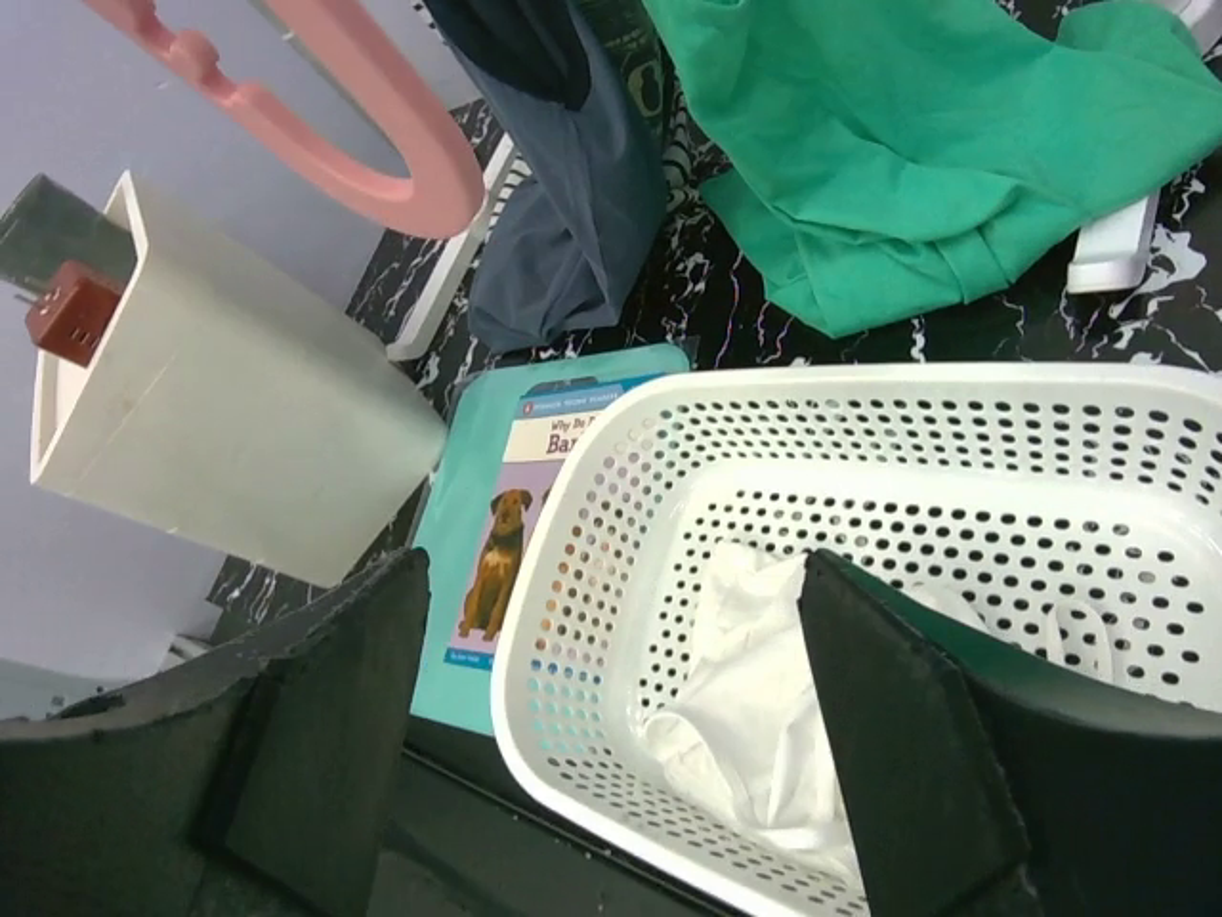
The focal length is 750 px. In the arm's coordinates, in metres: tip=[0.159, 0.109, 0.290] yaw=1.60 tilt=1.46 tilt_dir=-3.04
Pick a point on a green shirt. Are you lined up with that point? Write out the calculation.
Green shirt: pixel (898, 153)
Spot straight below the gripper: (961, 770)
Error right in the picture ≈ 0.062 m, ignoring height (the point only appears left of the landing spot because of the viewpoint)
Error up in the picture ≈ 0.326 m
Picture right, in the arm's axes = (cos(yaw), sin(yaw)) = (cos(1.60), sin(1.60)) = (-0.029, 1.000)
Picture up, in the arm's axes = (-sin(yaw), cos(yaw)) = (-1.000, -0.029)
Move = error right · picture right + error up · picture up = 0.062 · (-0.029, 1.000) + 0.326 · (-1.000, -0.029) = (-0.328, 0.053) m
Target = tip + move = (0.159, 0.109) + (-0.328, 0.053) = (-0.169, 0.162) m
Length of the move = √((-0.328)² + 0.053²) = 0.332 m
Lined up (within 0.02 m)? 0.332 ≥ 0.02, so no
